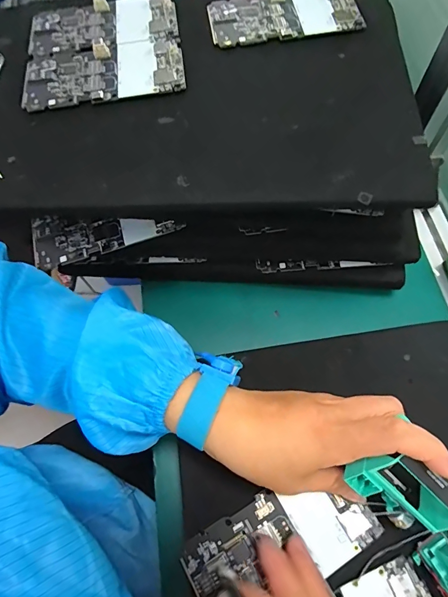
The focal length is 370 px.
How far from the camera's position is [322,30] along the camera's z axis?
32.0 cm

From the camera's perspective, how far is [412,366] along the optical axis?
1.004ft

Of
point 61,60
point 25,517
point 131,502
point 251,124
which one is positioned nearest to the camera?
point 25,517

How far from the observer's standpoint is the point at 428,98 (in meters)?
0.344

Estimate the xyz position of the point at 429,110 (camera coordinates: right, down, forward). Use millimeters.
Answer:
(194, -177, 344)

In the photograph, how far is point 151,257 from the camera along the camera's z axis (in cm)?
34.8

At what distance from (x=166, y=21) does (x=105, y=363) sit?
0.301 meters

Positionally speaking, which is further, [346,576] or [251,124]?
[251,124]

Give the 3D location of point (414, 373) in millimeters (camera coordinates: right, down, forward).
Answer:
(159, 63, 304)

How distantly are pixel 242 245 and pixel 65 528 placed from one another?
238 millimetres

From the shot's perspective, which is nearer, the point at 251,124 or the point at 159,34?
the point at 251,124

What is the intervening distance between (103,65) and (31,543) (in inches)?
13.52

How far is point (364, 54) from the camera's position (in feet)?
0.994

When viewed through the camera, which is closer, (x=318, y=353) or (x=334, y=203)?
(x=334, y=203)

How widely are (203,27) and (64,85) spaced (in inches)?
5.19

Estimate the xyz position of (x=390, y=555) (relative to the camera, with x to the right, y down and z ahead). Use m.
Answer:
(0.116, 0.178, 0.252)

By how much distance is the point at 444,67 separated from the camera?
318mm

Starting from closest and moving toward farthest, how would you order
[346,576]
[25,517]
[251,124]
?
[25,517] < [346,576] < [251,124]

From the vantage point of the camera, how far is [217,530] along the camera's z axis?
26.2 cm

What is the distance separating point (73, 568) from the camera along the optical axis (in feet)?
0.692

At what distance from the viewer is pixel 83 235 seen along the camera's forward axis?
12.85 inches

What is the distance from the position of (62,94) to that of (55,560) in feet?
1.064

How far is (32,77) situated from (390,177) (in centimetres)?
29.4
